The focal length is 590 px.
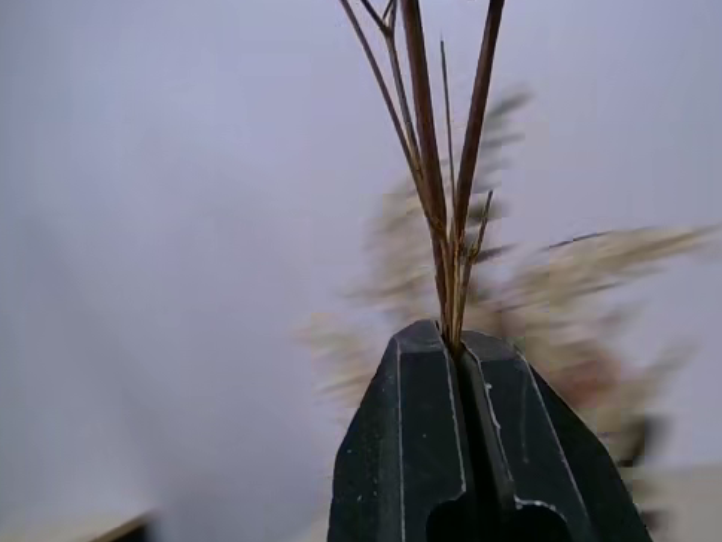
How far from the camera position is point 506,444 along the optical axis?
0.065 metres

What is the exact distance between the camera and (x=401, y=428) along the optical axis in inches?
2.62

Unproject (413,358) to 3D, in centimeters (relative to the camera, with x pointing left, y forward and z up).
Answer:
(-0.7, 7.7, -1.2)

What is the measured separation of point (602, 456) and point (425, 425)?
0.021m

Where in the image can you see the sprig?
(436, 186)

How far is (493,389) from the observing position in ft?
0.239

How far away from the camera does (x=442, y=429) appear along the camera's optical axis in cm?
6.6

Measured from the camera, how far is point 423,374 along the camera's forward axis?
0.074 metres

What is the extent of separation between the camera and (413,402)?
0.070 meters

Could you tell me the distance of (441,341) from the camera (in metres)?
0.084

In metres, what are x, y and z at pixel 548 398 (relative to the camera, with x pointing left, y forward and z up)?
(-0.024, 0.072, -0.016)

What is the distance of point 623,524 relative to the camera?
61mm
